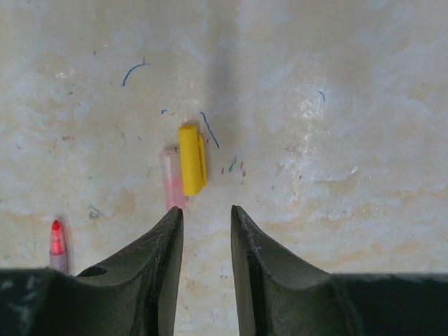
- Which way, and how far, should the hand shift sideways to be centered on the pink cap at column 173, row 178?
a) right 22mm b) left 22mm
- b
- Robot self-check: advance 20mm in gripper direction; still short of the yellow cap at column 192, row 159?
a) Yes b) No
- a
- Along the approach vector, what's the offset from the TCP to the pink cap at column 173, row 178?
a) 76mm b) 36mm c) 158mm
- b
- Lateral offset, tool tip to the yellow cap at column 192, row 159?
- Left 9mm
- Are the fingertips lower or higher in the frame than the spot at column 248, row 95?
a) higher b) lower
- b
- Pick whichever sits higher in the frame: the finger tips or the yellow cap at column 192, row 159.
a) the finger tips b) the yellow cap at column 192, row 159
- b
